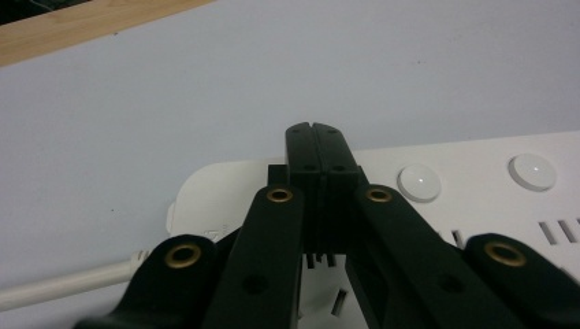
What's the distance from my viewpoint to the spot at [259, 183]?
4.3 inches.
quick q: the spot at [531, 125] farther from cam than the spot at [368, 243]? Return a boolean.
True
I'm trying to tell which is farther from the camera, the spot at [281, 47] or the spot at [71, 145].
The spot at [281, 47].
3 inches: is the spot at [328, 80] farther than that from the camera? Return a boolean.
True
In this image, is the spot at [453, 67] over 20 inches away from the camera? Return a boolean.
False
Please estimate how far the spot at [259, 183] lies from the spot at [531, 125].
6.1 inches.
